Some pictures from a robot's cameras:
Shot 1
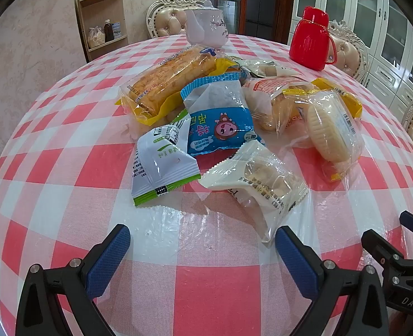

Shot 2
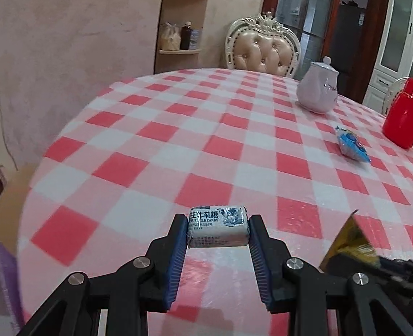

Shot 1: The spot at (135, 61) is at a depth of 37 cm.
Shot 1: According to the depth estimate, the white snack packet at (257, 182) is 11 cm from the camera.
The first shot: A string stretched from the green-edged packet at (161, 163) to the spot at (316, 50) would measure 59 cm.
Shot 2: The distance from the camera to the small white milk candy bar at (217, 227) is 11 cm.
